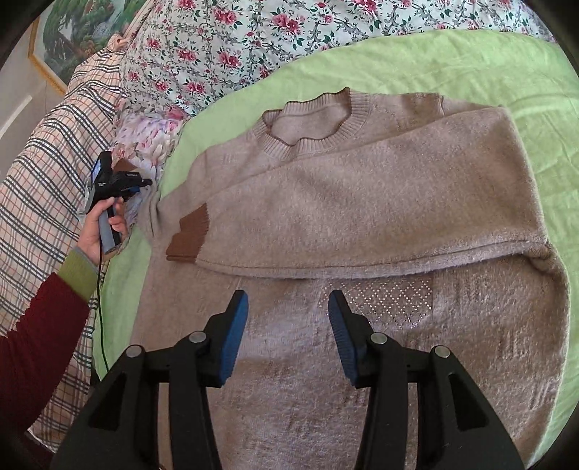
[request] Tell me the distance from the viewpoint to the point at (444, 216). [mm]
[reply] Maybe 138mm.
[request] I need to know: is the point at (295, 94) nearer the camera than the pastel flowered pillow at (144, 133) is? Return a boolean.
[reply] true
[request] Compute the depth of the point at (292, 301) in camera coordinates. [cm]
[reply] The point at (292, 301) sits about 17.4cm away.
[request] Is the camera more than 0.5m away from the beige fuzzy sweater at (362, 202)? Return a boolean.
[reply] false
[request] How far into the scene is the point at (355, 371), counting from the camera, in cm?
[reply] Somewhere near 6.5cm.
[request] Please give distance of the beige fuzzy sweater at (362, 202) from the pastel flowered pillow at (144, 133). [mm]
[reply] About 644mm apart.
